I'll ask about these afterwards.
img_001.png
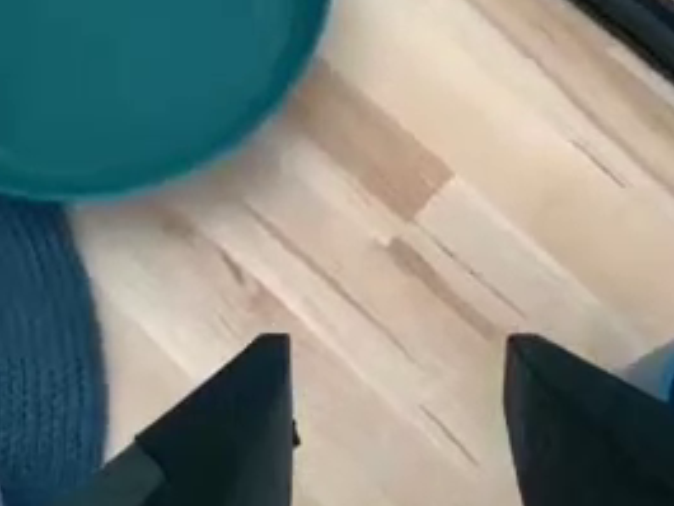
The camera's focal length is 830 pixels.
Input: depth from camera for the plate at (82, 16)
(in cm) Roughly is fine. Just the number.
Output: 35
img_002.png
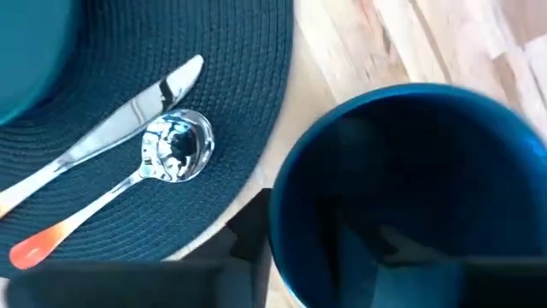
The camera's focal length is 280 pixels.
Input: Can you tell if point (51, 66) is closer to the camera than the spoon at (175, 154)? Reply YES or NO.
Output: NO
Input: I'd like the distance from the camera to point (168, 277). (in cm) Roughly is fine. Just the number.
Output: 4
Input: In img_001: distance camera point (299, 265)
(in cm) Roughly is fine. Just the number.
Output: 34
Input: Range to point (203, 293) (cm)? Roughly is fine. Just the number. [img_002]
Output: 4
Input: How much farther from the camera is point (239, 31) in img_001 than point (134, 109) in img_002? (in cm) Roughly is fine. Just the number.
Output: 17
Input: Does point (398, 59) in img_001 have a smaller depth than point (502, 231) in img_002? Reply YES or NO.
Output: NO
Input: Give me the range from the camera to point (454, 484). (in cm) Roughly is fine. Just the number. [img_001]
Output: 32
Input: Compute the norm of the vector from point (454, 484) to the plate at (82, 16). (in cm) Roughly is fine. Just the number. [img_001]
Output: 25
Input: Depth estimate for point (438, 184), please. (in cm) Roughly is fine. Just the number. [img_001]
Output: 35
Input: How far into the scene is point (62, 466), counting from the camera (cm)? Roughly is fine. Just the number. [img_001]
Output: 31
